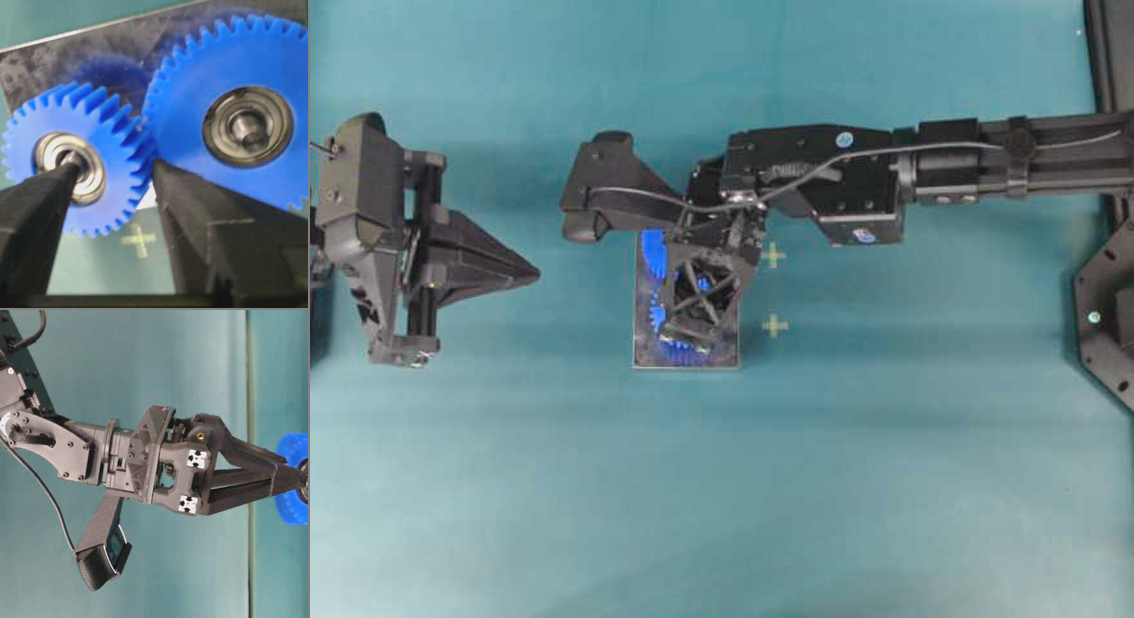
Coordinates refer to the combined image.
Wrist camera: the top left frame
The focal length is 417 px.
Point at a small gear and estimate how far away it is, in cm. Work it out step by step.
Pixel: (103, 135)
Endpoints: (28, 101), (136, 206)
Size in the image = √((136 - 28)² + (206 - 101)²) = 151 px
Actual size ≈ 6.0 cm
Depth = focal length × actual size / size in the image = 417 × 6.0 / 151 = 16.6 cm
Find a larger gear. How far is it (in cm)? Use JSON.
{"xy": [199, 84], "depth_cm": 16.0}
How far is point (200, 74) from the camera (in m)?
0.159
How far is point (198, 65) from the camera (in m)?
0.158
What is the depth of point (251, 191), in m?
0.172
